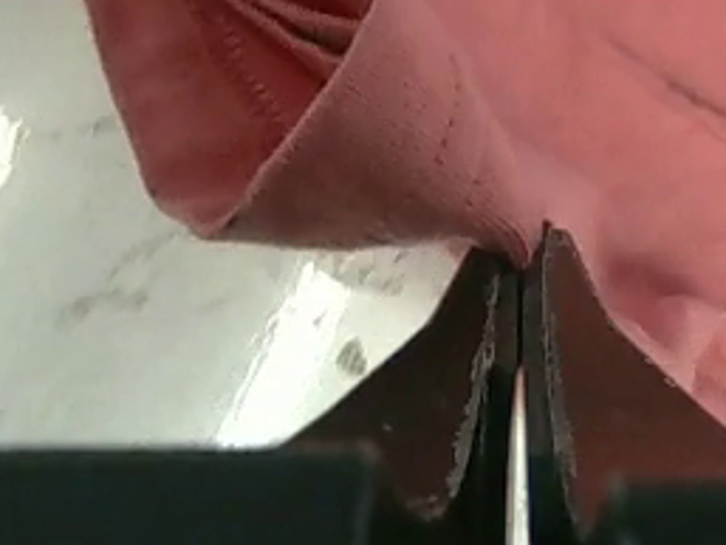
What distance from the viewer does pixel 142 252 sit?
216 millimetres

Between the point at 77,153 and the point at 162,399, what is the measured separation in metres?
0.054

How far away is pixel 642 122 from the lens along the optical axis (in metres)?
0.278

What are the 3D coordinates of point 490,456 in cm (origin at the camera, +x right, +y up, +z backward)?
(0.9, -1.3, -7.9)

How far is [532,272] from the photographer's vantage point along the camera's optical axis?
4.95 inches

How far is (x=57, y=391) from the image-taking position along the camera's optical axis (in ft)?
0.712

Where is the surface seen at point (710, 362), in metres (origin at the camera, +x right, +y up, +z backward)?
(0.101, -0.027, -0.317)

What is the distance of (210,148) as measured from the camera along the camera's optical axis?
191 mm

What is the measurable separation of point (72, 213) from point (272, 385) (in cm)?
6.1

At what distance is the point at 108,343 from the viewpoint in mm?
219

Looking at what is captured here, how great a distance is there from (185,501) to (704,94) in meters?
0.276

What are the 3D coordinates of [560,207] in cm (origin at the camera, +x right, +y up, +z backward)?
(4.9, 1.6, -27.0)

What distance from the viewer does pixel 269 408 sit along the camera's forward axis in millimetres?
245

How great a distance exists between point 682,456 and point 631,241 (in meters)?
0.221

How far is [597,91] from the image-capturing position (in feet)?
0.875

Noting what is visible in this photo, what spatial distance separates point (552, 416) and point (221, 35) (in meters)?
0.121

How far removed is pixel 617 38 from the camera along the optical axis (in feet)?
0.869

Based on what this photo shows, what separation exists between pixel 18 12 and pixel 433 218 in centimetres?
8.2
